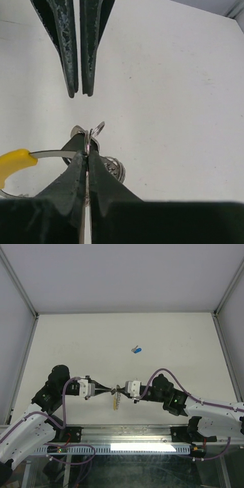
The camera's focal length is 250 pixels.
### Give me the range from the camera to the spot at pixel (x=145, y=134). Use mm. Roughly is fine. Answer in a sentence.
The spot at pixel (x=145, y=134) sits about 404mm away.

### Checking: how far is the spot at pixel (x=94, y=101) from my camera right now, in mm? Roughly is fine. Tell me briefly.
Looks like 391mm.

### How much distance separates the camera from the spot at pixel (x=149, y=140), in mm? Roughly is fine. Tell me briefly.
Somewhere near 401mm.

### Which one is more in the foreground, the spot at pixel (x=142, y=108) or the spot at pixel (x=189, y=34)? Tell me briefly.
The spot at pixel (x=142, y=108), by the look of it.

